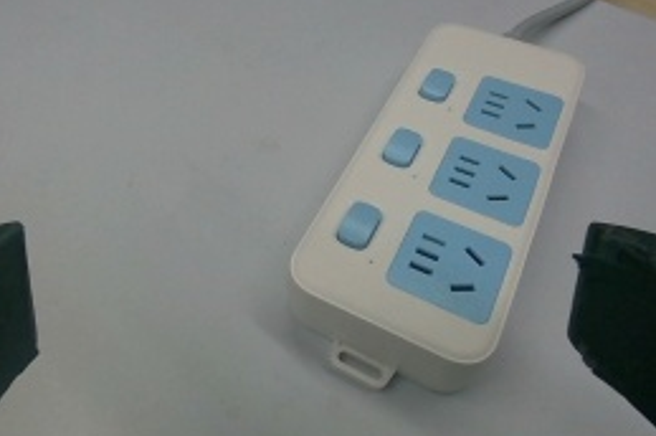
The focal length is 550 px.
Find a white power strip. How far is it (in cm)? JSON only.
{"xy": [409, 257], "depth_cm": 18.5}
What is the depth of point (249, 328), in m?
0.204
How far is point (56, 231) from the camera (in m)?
0.234
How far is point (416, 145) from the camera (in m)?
0.213
